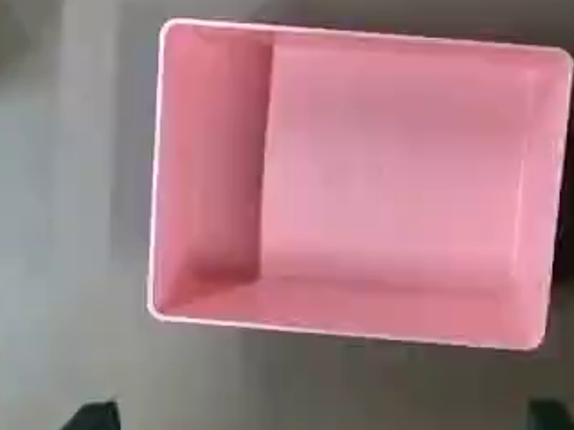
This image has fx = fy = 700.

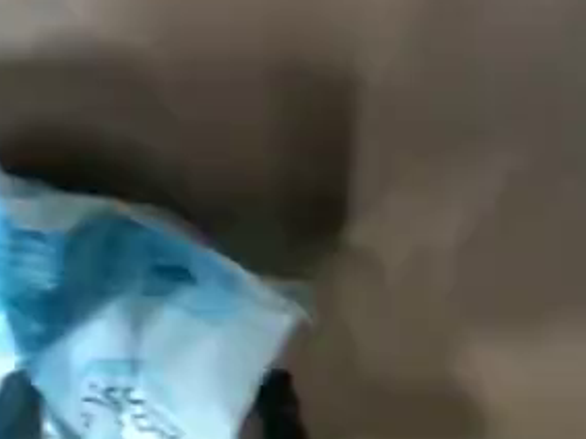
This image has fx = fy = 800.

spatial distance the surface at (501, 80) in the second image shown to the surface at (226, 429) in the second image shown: 0.069 m.
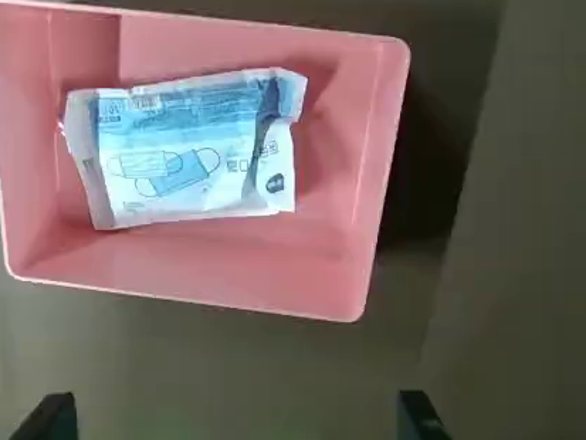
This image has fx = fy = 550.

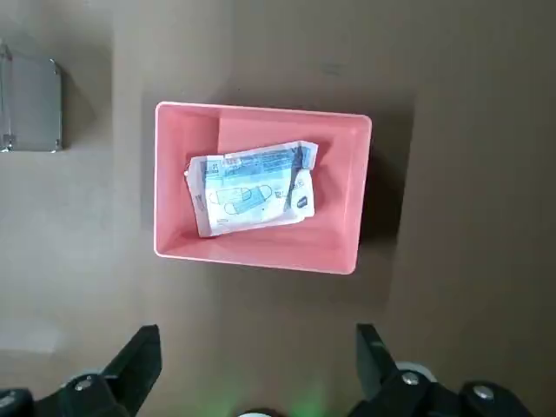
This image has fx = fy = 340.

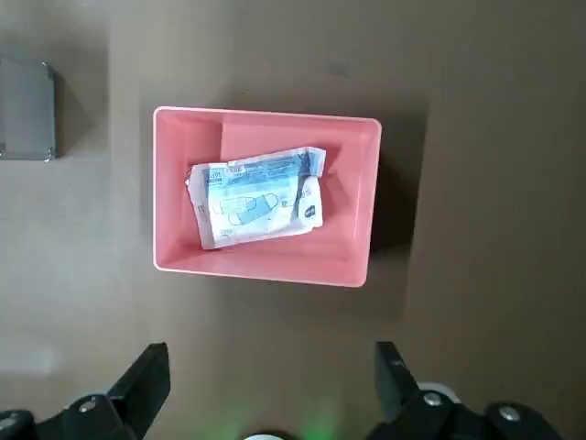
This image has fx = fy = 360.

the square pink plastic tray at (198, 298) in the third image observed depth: 0.483 m.
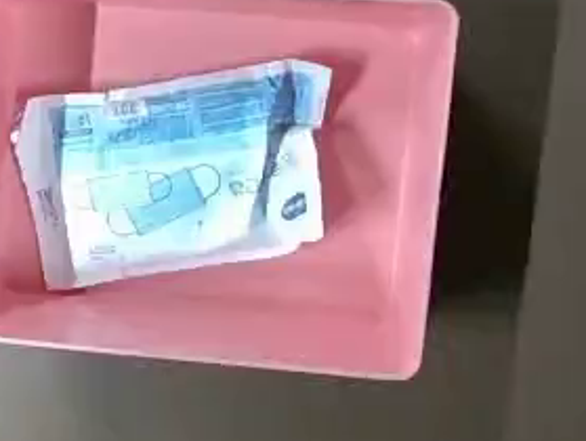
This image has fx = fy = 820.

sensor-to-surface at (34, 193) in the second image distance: 0.124 m.
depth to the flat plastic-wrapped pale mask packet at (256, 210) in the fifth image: 0.588 m.
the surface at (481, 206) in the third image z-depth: 0.541 m.
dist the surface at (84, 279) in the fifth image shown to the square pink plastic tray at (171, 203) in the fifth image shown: 0.256 m.
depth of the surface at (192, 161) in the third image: 0.510 m.
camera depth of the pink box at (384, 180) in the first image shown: 0.633 m.
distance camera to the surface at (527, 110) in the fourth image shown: 0.555 m.
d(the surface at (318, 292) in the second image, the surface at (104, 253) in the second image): 0.041 m.
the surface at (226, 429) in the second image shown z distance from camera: 0.132 m.
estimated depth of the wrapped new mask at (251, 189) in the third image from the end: 0.584 m.
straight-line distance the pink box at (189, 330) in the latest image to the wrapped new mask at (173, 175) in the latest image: 0.112 m.
